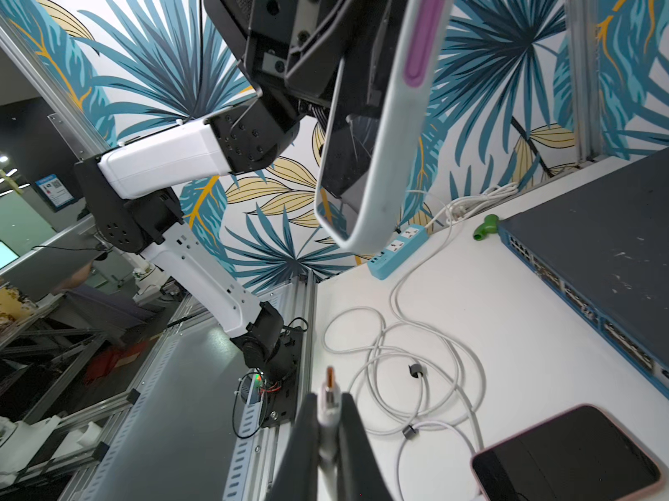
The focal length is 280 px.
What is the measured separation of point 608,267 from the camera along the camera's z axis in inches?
15.17

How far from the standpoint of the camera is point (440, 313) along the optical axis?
0.509m

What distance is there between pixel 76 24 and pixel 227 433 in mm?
804

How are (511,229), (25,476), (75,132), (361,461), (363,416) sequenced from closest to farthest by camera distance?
(361,461), (363,416), (511,229), (75,132), (25,476)

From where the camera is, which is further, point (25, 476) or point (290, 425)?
point (25, 476)

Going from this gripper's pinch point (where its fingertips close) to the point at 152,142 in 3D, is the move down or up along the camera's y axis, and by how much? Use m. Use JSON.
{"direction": "up", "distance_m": 0.164}

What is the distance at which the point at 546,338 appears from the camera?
1.306ft

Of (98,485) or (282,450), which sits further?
(98,485)

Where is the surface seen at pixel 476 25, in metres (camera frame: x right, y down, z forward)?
(0.281, -0.415, 0.558)

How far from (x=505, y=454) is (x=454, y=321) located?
195 mm

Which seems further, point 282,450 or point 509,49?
point 509,49

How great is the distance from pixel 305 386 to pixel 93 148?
690 millimetres

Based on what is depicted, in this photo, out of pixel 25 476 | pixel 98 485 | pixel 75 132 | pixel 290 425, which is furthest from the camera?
pixel 25 476

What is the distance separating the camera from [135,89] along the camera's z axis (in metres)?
0.596

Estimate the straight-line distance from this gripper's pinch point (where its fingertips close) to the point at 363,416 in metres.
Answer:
0.389

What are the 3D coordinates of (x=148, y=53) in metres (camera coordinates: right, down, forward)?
(-0.384, -0.380, 0.563)

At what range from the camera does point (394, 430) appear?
38.9 cm

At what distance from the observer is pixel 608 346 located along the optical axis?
35.7 cm

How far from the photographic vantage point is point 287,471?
0.208 feet

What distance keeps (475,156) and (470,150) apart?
0.020 metres

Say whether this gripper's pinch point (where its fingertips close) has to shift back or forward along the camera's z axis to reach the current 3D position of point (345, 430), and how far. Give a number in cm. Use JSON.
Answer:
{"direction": "back", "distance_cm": 2.0}

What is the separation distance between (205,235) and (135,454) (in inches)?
19.03

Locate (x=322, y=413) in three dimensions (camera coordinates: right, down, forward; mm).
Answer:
(-4, 44, 81)

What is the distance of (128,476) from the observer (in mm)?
553

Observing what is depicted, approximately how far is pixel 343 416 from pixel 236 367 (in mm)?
653

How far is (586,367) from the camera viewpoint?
352 millimetres

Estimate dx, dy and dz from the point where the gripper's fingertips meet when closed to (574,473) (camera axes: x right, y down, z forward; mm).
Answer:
(235, 152, 187)
